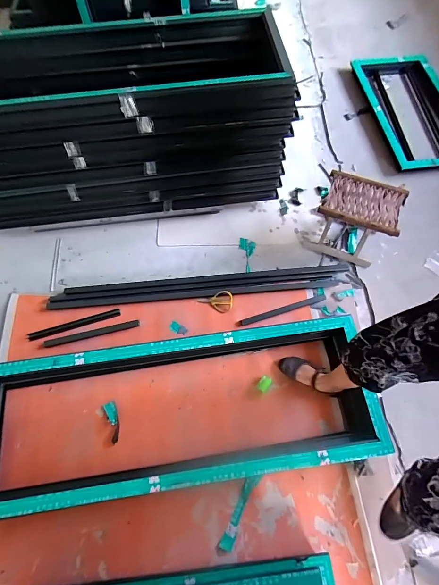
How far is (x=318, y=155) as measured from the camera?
169.5 cm

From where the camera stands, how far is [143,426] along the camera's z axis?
1111 millimetres

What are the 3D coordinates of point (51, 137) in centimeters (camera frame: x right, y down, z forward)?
(-60.7, -55.9, 105.5)

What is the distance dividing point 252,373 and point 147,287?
1.998 feet

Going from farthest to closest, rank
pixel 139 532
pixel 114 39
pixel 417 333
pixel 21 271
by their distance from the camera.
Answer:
pixel 21 271
pixel 114 39
pixel 139 532
pixel 417 333

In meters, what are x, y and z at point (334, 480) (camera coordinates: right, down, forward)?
(0.423, 0.688, 1.069)

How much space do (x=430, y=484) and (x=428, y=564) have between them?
30.44 inches

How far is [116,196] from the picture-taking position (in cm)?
135.9

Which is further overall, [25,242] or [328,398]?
[25,242]

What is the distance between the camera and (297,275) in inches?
53.91

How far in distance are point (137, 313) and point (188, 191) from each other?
61.8 centimetres

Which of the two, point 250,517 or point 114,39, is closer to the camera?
point 250,517

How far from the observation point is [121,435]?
3.609 ft

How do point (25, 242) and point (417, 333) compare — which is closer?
point (417, 333)

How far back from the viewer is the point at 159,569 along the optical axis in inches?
36.77

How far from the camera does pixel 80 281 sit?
1.41 meters

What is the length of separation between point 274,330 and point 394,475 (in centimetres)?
67.4

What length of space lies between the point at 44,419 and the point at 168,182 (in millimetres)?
1111

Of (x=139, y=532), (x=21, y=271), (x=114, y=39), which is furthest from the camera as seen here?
(x=21, y=271)

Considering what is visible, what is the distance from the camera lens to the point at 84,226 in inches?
57.43

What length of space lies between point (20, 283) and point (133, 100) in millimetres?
971

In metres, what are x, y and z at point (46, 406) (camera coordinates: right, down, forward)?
(-0.689, 0.454, 1.161)

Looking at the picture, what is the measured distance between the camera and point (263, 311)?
1301 mm
